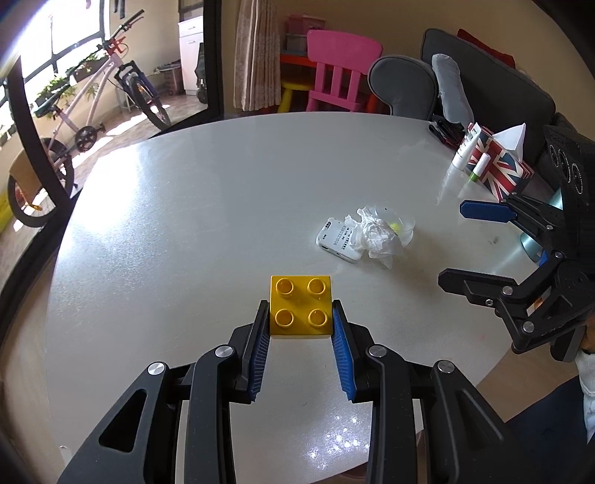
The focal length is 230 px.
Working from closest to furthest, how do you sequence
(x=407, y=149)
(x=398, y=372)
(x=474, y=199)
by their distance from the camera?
(x=398, y=372)
(x=474, y=199)
(x=407, y=149)

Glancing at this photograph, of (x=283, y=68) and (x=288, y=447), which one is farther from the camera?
(x=283, y=68)

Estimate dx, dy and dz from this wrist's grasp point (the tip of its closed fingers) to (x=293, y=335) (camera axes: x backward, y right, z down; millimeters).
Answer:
(26, -3, 5)

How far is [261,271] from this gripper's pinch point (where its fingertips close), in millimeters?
84

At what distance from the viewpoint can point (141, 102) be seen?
860 millimetres

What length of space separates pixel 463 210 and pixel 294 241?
0.574ft

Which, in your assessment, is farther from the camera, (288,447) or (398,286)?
(398,286)

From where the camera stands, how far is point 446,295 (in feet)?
0.674

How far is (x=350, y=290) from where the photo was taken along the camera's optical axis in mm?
203

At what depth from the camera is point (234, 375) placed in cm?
7.2

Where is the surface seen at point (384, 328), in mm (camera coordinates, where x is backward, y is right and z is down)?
(-184, 73, 66)

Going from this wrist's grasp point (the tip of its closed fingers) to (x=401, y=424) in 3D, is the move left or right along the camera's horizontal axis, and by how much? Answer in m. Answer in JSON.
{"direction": "right", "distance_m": 0.027}

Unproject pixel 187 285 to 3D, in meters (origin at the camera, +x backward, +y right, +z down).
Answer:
(-0.190, -0.104, 0.030)

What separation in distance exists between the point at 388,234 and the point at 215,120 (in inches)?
58.38

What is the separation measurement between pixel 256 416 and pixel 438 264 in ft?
0.780

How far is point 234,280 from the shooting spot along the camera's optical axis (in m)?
0.198

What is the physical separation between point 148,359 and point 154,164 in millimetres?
294

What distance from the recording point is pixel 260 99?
109.4 cm

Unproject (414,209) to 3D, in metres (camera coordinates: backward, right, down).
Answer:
(-0.275, 0.151, -0.057)

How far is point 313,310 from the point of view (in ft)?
0.352

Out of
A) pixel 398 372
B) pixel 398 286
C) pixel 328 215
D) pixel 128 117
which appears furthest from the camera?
pixel 128 117

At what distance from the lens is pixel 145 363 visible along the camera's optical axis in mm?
144

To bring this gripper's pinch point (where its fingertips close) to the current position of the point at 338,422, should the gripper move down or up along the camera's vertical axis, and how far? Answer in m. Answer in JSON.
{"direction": "down", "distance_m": 0.093}

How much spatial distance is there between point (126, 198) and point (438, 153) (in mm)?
581

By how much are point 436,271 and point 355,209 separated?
0.392ft

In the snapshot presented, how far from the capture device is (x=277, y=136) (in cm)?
34.8

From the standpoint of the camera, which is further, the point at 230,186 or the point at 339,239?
the point at 230,186
